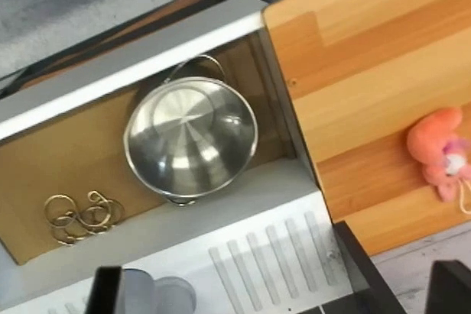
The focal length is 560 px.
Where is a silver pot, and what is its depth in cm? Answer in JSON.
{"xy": [191, 140], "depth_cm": 53.1}
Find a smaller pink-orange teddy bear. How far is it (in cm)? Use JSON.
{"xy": [436, 140], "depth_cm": 44.6}
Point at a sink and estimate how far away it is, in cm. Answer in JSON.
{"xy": [125, 254], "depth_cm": 53.1}
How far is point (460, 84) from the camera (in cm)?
44.8
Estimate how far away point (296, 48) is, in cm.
43.4
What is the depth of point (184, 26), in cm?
50.7
